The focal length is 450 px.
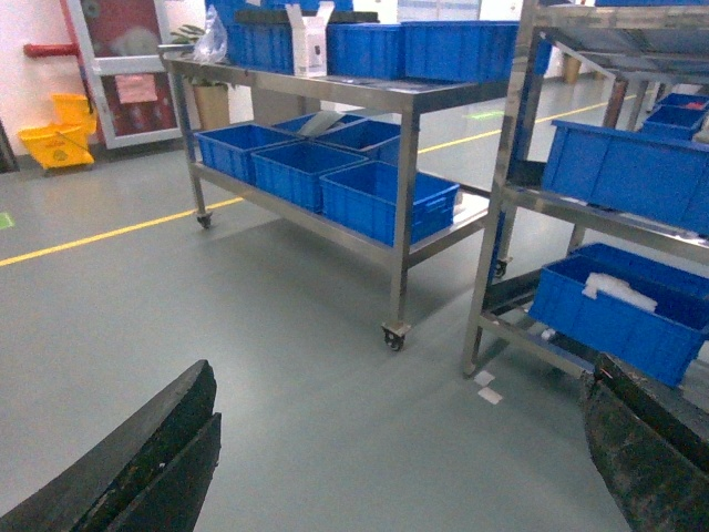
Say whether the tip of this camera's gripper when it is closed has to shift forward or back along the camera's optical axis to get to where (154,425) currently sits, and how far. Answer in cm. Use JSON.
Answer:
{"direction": "back", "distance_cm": 2.2}

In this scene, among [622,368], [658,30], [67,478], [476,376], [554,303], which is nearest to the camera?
[67,478]

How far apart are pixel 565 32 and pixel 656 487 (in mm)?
1175

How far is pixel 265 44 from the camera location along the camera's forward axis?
1789mm

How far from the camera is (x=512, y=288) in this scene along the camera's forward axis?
154.7cm

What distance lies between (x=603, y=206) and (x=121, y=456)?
1.219m

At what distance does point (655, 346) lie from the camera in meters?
1.137

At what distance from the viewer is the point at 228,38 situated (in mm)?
1937

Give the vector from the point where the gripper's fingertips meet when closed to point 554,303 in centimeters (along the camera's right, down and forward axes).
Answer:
(56.3, 5.3, 121.4)

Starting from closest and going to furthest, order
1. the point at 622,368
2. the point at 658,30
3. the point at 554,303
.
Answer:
the point at 622,368 → the point at 658,30 → the point at 554,303

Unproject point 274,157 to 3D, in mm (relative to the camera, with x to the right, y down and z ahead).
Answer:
(-399, -553, 2061)

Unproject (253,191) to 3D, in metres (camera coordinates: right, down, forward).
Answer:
(-0.480, -0.386, 1.996)

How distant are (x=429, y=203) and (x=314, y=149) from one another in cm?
81.7

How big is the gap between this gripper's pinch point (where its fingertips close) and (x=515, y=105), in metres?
1.137

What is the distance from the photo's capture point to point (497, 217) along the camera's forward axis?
121.8 centimetres

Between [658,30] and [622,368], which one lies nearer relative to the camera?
[622,368]

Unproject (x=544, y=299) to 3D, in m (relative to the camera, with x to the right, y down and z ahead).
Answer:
(0.550, 0.066, 1.334)

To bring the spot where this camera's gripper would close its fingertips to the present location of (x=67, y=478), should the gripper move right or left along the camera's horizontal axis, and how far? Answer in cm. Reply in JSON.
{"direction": "left", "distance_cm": 5.3}

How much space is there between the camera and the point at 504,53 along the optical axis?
1.393 metres

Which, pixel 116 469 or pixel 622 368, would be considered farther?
pixel 622 368

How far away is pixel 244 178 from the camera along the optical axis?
207.1cm

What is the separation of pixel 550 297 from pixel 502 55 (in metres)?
0.770

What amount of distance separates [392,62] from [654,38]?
0.862m

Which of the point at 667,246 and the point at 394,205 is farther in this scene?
the point at 394,205

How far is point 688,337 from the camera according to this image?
107.6cm

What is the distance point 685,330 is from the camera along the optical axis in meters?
1.079

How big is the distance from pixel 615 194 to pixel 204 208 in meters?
2.078
